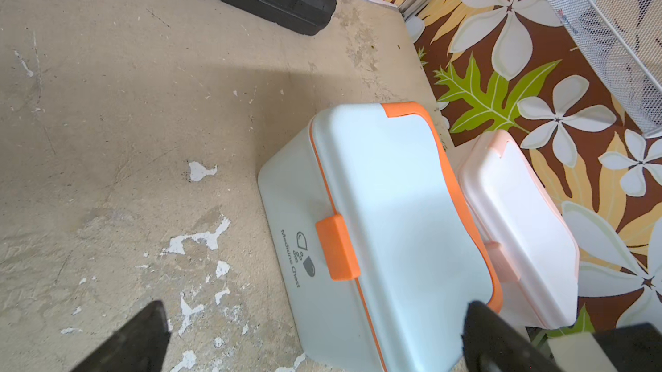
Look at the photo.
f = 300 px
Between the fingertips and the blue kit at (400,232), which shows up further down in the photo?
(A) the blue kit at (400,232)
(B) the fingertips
B
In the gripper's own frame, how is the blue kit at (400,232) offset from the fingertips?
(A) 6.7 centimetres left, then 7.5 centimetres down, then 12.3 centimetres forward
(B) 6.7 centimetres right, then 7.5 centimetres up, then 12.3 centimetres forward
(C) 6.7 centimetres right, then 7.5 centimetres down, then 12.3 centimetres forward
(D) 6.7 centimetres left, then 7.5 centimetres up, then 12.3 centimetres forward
C
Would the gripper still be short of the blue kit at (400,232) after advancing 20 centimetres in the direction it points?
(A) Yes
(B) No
B
